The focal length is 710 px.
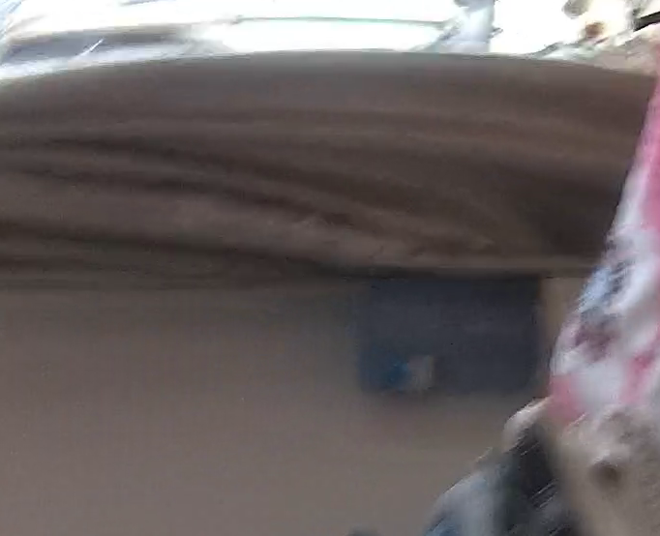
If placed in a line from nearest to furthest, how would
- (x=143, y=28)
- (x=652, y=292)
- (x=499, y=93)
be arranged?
(x=652, y=292) → (x=499, y=93) → (x=143, y=28)

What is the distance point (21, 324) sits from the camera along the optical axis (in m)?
1.696

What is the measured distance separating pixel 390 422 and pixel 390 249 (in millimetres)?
375

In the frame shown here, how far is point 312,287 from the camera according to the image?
1.652 m

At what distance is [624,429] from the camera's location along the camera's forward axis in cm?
39.0

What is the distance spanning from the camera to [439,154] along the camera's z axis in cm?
141.5

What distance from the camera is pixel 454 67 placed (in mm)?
1344

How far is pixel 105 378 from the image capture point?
1.621 m

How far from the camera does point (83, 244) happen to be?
1.602 metres

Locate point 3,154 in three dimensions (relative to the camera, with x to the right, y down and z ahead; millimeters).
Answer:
(-722, -272, 1476)

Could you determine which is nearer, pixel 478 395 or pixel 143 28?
pixel 478 395

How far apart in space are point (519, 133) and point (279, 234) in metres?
0.513

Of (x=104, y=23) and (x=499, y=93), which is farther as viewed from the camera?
(x=104, y=23)

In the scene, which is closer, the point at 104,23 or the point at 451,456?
the point at 451,456

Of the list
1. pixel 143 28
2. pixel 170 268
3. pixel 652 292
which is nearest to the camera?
pixel 652 292

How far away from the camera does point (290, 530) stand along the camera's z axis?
4.612 feet

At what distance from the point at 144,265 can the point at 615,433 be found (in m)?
1.360

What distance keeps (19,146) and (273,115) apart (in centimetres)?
56.1

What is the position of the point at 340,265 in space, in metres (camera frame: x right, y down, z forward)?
(0.021, -0.005, 1.518)

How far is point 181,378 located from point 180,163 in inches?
18.84

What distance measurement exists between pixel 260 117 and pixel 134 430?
2.336ft

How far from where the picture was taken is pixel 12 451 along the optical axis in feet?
5.040

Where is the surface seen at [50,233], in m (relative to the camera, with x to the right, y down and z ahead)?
(-0.637, -0.100, 1.576)
